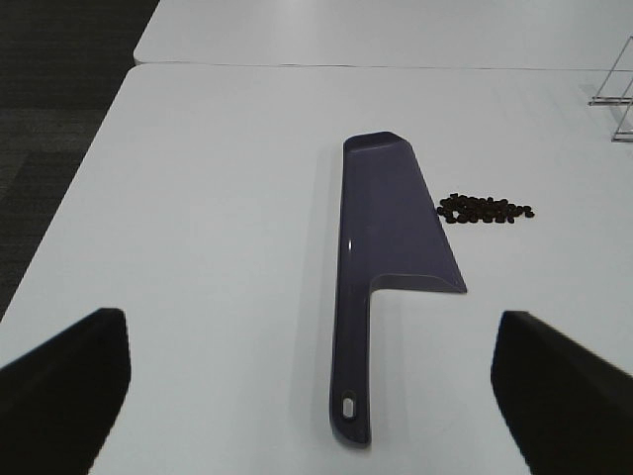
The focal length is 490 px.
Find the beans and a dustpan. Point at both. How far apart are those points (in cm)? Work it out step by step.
Beans: pixel (485, 209), depth ≈ 50.4 cm
Dustpan: pixel (382, 232), depth ≈ 47.4 cm
Offset across the image ≈ 11.2 cm
Depth offset = 50.4 − 47.4 = 3.0 cm
Distance = √(offset across the image² + depth offset²) = √(11.2² + 3.0²) = 11.6 cm
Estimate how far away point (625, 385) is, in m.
0.085
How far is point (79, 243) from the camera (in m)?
0.466
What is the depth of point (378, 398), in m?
0.366
